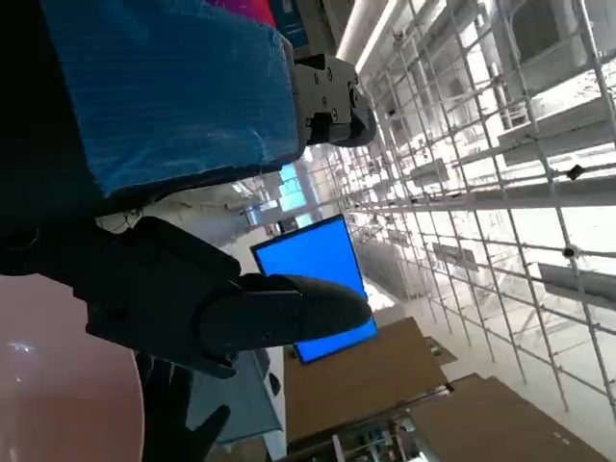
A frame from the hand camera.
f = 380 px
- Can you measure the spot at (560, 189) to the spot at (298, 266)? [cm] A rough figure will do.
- That's roughly 239 centimetres.
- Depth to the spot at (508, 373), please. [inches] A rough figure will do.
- I'd say 151 inches.
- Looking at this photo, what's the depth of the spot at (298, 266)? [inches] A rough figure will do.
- The depth is 53 inches.
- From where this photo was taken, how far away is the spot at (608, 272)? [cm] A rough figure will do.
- 271 centimetres.
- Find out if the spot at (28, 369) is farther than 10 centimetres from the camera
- yes
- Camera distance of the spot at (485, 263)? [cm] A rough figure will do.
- It's 418 centimetres away.
